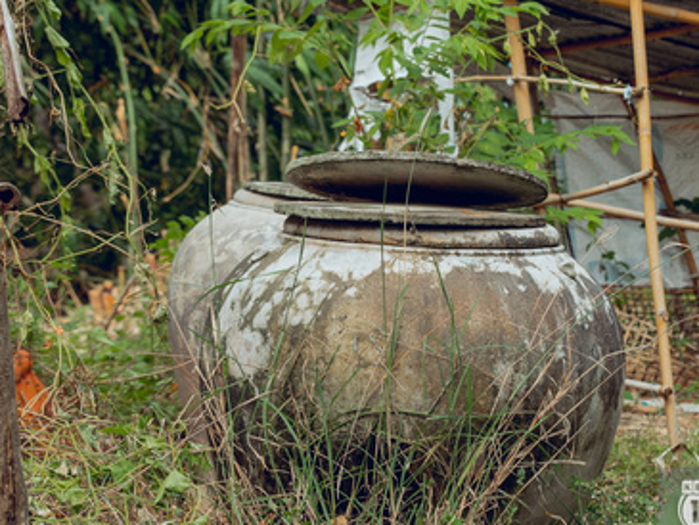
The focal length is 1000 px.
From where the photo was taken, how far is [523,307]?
2.64 metres

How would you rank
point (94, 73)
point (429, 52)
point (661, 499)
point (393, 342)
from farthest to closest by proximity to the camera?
point (94, 73)
point (429, 52)
point (661, 499)
point (393, 342)

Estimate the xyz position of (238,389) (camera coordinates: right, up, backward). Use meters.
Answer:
(-0.30, -0.34, -2.76)

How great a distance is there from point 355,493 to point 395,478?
4.8 inches

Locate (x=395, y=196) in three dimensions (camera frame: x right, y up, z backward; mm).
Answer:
(145, 208, -3143)

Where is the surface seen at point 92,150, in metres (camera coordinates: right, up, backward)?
(-2.07, 0.92, -8.39)

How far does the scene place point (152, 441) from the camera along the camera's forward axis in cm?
284

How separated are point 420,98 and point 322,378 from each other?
180 cm

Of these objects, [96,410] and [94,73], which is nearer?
[96,410]

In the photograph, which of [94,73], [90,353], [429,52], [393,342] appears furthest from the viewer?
[94,73]

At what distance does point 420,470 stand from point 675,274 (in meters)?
4.94

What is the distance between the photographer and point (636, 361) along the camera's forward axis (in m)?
6.00

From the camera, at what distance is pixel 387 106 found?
187 inches

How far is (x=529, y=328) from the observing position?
2.62 metres

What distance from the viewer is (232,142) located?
6.66 meters

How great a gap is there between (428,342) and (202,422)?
2.97ft

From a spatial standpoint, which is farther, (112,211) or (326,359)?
(112,211)

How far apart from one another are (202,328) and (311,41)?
1445mm

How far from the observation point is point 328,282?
268 centimetres

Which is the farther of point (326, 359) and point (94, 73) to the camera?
point (94, 73)

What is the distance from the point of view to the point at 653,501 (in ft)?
10.1

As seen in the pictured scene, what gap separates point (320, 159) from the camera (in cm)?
296

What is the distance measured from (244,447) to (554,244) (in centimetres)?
107
